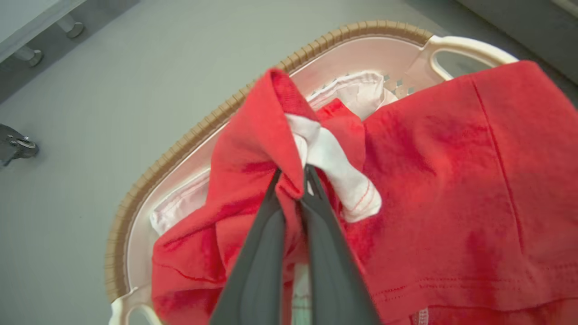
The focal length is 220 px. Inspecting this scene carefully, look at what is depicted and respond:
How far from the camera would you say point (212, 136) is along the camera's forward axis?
0.558 ft

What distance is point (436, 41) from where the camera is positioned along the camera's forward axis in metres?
0.161

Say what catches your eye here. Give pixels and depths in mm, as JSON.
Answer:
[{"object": "white liner", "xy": [356, 88], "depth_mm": 220}]

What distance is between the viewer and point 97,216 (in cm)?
30.1

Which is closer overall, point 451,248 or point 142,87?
point 451,248

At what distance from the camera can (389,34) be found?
0.176 meters

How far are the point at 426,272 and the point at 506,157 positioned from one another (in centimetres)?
9.4

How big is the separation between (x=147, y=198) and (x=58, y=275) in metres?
0.287

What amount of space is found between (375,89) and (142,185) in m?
0.217

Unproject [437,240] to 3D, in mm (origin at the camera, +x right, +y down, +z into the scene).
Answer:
(104, 61, 151)

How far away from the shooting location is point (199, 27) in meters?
0.383

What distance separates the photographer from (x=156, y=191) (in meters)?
0.160

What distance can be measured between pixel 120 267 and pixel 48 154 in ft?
1.158

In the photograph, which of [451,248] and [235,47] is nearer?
[451,248]

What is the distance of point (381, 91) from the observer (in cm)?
21.4

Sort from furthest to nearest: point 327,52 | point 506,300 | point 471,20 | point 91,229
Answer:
point 471,20
point 91,229
point 327,52
point 506,300

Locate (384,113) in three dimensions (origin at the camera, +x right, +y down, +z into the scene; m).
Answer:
(0.079, -0.035, 0.182)

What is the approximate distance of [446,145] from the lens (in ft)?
0.501
